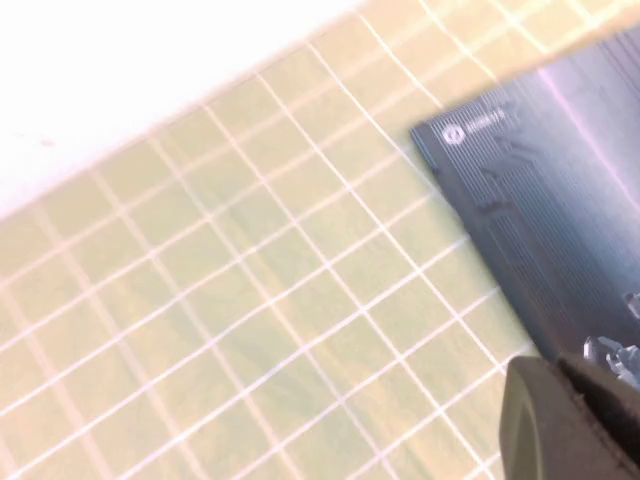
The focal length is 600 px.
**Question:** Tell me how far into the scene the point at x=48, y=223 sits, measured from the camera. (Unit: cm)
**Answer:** Close to 48 cm.

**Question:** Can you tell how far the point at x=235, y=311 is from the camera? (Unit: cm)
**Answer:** 45 cm.

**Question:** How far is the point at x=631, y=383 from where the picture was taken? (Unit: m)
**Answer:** I'd say 0.40 m.

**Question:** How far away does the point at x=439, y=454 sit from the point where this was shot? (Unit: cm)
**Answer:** It's roughly 40 cm from the lens.

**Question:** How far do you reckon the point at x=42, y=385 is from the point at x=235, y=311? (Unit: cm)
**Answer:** Around 14 cm, point to point.

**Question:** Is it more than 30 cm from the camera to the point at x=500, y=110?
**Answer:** Yes.

